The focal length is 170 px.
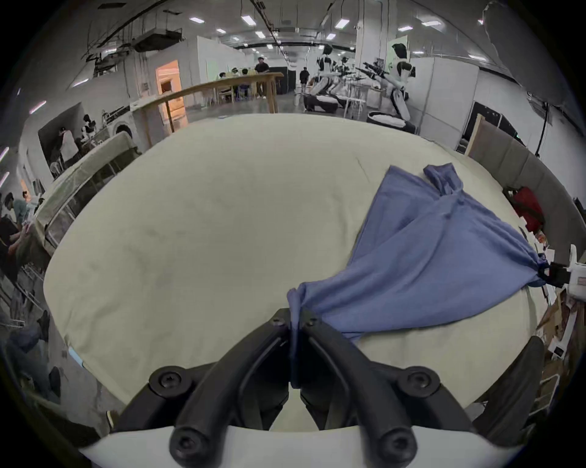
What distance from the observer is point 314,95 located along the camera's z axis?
2.717 metres

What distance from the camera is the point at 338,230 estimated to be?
0.232 m

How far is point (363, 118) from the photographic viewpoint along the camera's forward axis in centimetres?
259.4

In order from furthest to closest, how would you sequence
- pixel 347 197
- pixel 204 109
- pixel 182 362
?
pixel 204 109 > pixel 347 197 > pixel 182 362

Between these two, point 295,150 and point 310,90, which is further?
point 310,90

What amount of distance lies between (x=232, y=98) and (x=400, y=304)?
6.826 m

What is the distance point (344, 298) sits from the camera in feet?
0.481

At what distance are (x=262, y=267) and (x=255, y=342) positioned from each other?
12.2cm

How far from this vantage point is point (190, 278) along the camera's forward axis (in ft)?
0.584

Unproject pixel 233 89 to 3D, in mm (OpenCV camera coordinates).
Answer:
(-2008, -4908, 4299)

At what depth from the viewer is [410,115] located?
2415mm

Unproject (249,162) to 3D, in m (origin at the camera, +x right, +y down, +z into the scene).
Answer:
(-0.102, -0.169, 0.375)

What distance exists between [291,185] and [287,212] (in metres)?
0.073

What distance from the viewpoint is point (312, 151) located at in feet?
1.380

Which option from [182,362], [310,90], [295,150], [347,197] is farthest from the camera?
[310,90]

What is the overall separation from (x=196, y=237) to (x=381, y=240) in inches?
10.03

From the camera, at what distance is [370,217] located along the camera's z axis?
0.806 feet

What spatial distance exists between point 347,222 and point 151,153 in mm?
825

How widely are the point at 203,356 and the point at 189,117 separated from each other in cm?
607.5

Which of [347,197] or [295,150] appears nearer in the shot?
[347,197]

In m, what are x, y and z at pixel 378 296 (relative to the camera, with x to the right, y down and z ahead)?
(0.084, 0.061, 0.152)

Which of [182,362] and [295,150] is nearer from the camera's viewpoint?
[182,362]

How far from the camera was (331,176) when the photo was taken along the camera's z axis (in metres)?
0.331
